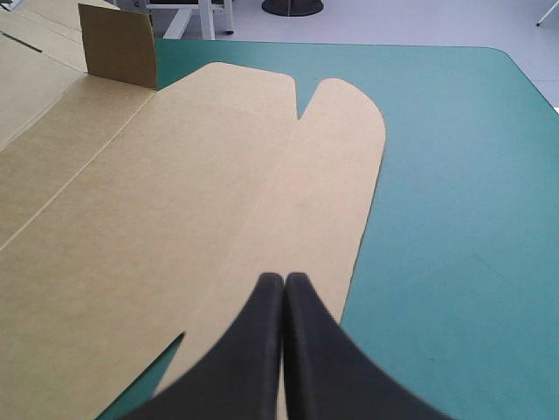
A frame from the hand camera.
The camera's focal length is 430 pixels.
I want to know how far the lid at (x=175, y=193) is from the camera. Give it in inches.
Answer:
16.1 inches.
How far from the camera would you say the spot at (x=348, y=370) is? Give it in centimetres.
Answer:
7.4 centimetres.
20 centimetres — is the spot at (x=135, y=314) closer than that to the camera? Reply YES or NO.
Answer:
NO.
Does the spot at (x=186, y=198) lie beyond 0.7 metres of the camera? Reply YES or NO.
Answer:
NO.
